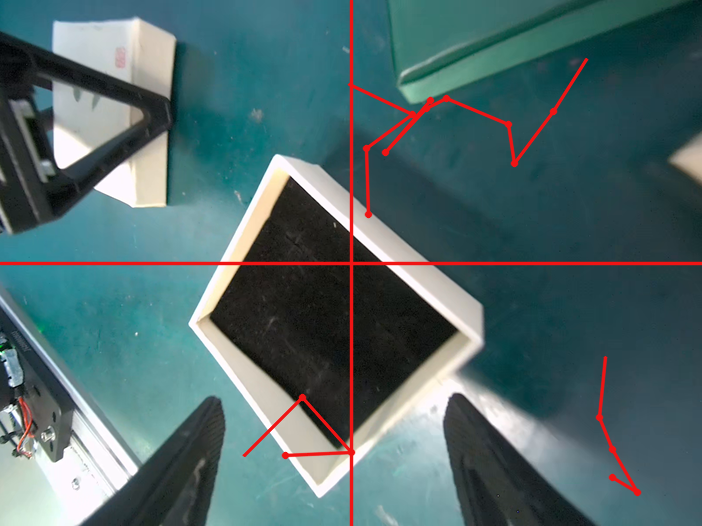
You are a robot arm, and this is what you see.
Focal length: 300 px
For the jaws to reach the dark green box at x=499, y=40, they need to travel 4.1 cm to the right, 9.9 cm up and 2.4 cm forward.
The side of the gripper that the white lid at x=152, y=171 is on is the left.
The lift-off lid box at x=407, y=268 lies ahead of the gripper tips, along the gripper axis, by 2.2 cm.
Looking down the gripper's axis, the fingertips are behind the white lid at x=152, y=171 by 10.8 cm.
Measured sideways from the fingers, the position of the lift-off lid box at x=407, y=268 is 2.6 cm to the right.
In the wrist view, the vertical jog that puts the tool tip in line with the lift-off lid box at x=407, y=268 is 4.1 cm up.
